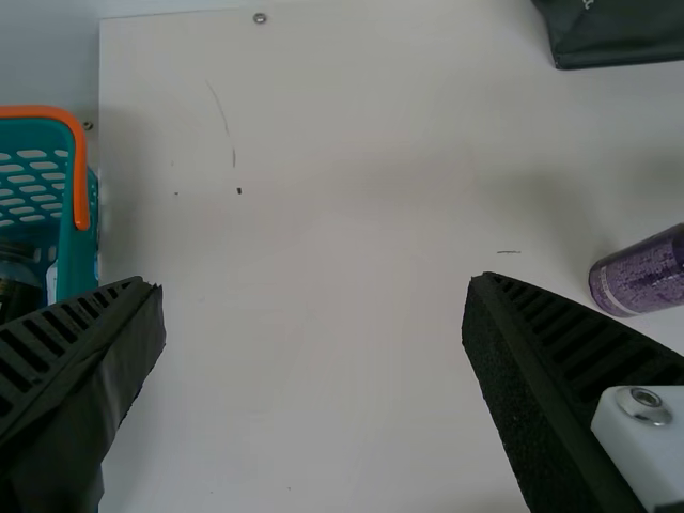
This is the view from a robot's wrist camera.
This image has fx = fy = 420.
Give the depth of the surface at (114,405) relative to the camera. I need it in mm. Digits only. 87
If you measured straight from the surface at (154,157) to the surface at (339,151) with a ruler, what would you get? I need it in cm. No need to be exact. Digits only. 18
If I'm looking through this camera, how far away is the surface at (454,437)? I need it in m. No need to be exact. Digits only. 0.33
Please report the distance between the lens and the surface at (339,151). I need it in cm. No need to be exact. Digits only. 41
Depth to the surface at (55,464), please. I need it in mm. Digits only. 68
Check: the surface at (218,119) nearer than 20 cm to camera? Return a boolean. False
